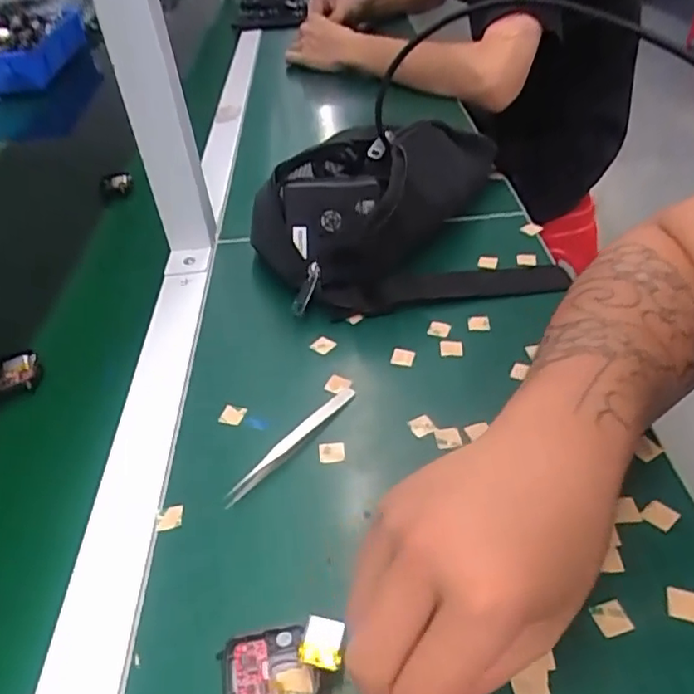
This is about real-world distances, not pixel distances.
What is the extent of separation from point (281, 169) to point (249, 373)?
0.173m

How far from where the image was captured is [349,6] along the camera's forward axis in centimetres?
118.3

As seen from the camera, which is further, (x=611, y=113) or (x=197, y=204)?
(x=611, y=113)

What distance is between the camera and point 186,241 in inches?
25.97

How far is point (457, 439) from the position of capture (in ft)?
1.240

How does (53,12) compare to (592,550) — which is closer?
(592,550)

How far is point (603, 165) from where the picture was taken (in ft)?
3.802

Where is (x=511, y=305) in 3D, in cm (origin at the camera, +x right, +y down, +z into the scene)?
(12.9, -3.3, 48.2)

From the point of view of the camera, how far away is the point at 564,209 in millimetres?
1188

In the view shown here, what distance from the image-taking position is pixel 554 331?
340 millimetres

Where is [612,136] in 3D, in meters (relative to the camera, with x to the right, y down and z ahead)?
(0.482, -0.381, 1.128)

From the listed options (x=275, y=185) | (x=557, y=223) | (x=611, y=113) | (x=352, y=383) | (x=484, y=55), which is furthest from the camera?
(x=557, y=223)

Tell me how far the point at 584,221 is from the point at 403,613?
1.211 metres

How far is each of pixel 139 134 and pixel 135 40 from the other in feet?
0.302

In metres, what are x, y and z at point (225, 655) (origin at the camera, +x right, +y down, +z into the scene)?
(-0.056, 0.141, 0.275)

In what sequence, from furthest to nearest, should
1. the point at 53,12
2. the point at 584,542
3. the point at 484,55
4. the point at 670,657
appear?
the point at 53,12 → the point at 484,55 → the point at 670,657 → the point at 584,542

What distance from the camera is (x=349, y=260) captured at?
0.481 metres

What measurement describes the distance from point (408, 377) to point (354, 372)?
0.038 metres

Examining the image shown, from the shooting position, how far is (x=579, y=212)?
1.252m

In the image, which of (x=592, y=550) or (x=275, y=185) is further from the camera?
(x=275, y=185)

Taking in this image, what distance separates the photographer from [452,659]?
193mm

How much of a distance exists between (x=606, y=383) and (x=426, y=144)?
0.342m

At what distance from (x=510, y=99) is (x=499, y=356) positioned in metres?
0.549
